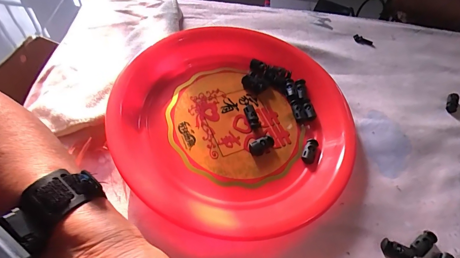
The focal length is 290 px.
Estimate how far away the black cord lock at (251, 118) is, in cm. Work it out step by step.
Edges: (247, 104), (256, 129)
True size ≈ 3.0 cm
Size in pixels = √((256 - 247)² + (129 - 104)²) = 27 px
Distance from the camera = focal length · true size / size in pixels = 290 · 3.0 / 27 = 32.2 cm
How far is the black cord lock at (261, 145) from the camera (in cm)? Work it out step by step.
Edges: (249, 152), (273, 138)
True size ≈ 2.9 cm
Size in pixels = √((273 - 249)² + (152 - 138)²) = 28 px
Distance from the camera = focal length · true size / size in pixels = 290 · 2.9 / 28 = 30.0 cm
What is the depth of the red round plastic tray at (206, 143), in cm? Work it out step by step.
Edges: (104, 130), (355, 130)
True size ≈ 27.7 cm
Size in pixels = 355 - 104 = 251 px
Distance from the camera = focal length · true size / size in pixels = 290 · 27.7 / 251 = 32.0 cm
